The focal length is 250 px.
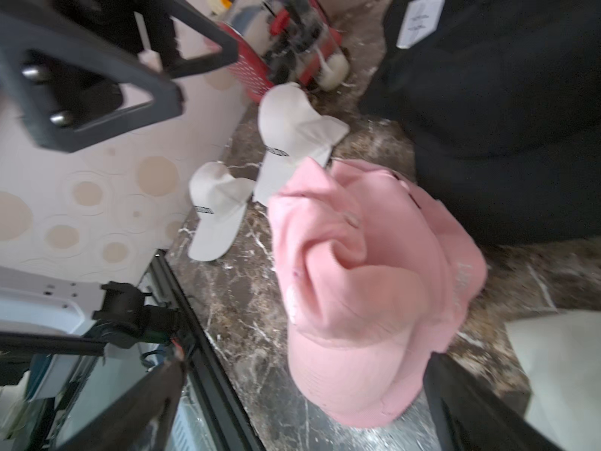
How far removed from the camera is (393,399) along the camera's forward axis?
8.56 inches

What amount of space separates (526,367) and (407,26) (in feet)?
1.24

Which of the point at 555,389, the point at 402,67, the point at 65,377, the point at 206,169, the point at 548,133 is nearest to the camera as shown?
the point at 555,389

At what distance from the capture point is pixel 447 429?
8.2cm

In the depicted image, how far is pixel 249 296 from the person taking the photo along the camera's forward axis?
41.9cm

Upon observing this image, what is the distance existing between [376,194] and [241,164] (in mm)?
465

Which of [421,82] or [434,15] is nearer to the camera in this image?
[421,82]

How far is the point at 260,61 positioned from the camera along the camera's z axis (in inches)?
18.27

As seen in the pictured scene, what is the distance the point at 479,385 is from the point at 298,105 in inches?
13.43

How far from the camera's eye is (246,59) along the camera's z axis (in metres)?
0.46

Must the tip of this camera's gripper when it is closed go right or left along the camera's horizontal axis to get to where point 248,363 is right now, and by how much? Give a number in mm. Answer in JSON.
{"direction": "left", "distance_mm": 77}

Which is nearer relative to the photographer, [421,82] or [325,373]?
[325,373]

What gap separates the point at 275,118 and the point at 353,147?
0.13 m

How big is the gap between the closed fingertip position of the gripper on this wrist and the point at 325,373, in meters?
0.13

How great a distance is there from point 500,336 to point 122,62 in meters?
0.31

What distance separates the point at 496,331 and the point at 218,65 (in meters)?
0.31

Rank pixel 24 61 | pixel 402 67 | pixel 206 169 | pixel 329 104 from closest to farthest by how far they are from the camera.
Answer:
1. pixel 24 61
2. pixel 402 67
3. pixel 329 104
4. pixel 206 169

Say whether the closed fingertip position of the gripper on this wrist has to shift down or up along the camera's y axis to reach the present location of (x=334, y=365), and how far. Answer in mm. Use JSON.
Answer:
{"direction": "down", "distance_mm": 54}

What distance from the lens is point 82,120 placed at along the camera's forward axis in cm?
14.5

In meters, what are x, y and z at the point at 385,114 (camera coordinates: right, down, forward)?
(0.115, -0.139, 0.334)

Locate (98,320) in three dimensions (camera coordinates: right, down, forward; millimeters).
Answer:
(-315, 138, 402)

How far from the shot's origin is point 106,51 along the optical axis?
122 mm

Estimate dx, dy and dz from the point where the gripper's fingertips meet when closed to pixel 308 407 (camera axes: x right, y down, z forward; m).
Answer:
(0.006, 0.141, 0.190)

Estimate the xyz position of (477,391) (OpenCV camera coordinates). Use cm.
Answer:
(5.1, 4.5, 7.2)

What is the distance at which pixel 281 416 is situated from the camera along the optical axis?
0.992 feet

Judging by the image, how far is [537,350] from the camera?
0.17 meters
